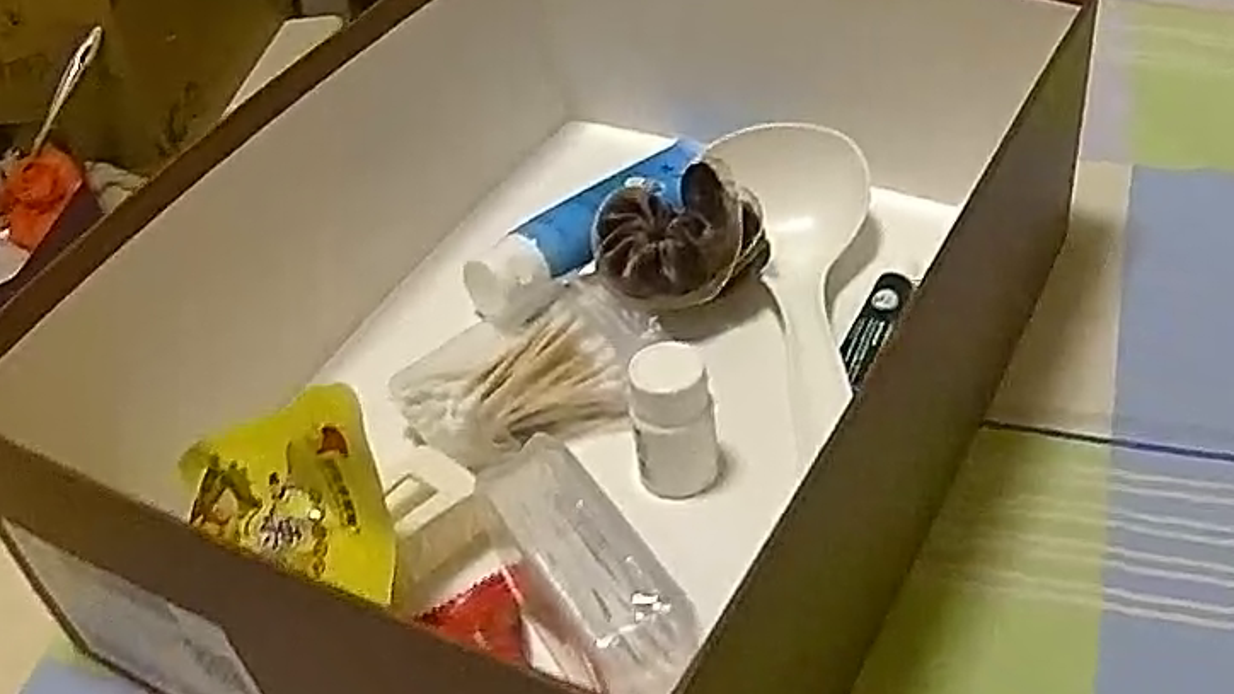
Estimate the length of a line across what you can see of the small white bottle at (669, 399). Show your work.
Actual span ~ 5.3 cm
Edges: (659, 345), (688, 498)
Span in pixels = sqrt((688 - 659)**2 + (498 - 345)**2) = 156 px
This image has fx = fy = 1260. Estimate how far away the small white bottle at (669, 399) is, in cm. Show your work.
Distance = focal length * actual span / span in pixels = 1260 * 5.3 / 156 = 42.8 cm
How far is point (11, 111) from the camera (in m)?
1.099
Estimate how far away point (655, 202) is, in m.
0.482
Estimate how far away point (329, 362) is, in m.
0.485
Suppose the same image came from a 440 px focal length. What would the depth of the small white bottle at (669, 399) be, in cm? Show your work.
Distance = focal length * actual span / span in pixels = 440 * 5.3 / 156 = 14.9 cm
